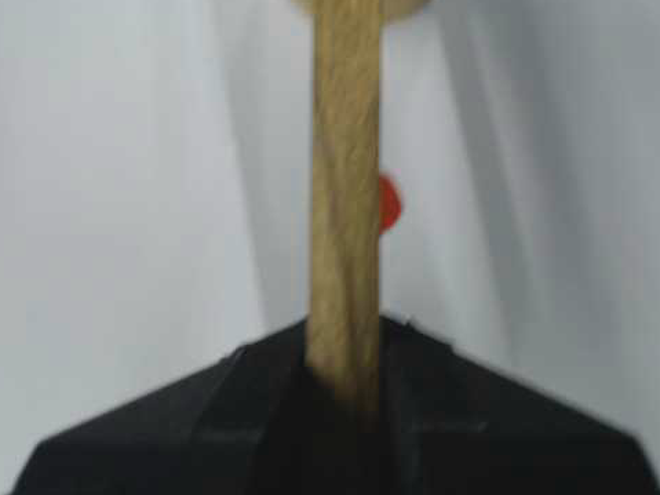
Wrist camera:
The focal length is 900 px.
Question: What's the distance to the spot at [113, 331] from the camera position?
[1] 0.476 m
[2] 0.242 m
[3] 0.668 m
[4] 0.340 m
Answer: [2] 0.242 m

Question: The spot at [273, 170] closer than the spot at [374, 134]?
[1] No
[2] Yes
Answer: [1] No

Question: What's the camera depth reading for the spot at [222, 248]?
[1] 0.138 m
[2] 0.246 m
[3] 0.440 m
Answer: [2] 0.246 m

